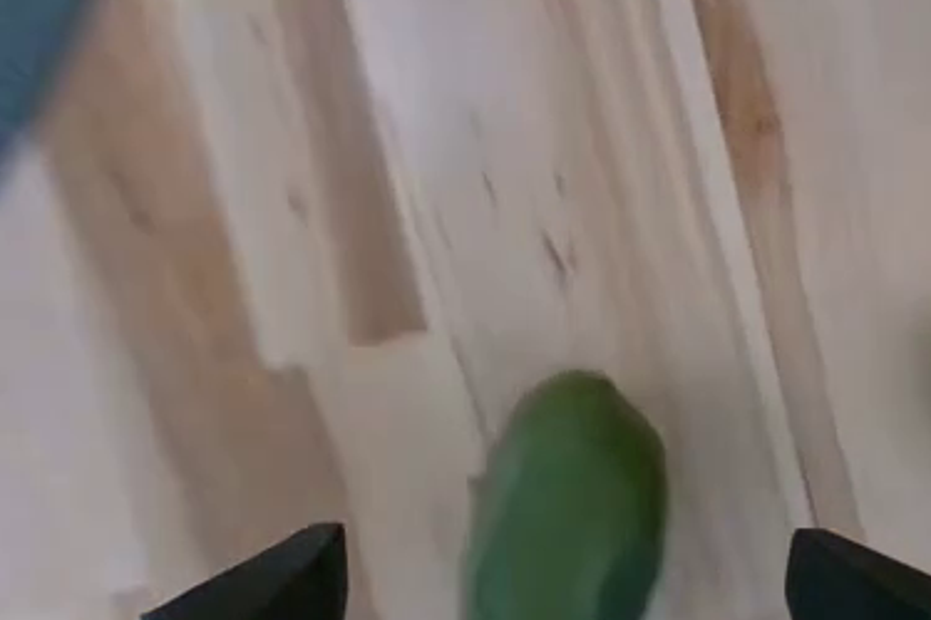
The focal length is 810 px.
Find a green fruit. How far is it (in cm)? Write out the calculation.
Pixel: (569, 509)
Opposite edges: (472, 529), (662, 547)
Span in pixels = sqrt((662 - 472)**2 + (547 - 529)**2) = 191 px
Real span ~ 4.3 cm
Depth = focal length * real span / span in pixels = 810 * 4.3 / 191 = 18.2 cm
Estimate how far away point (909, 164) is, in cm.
21.9
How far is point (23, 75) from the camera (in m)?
0.20
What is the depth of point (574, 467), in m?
0.18
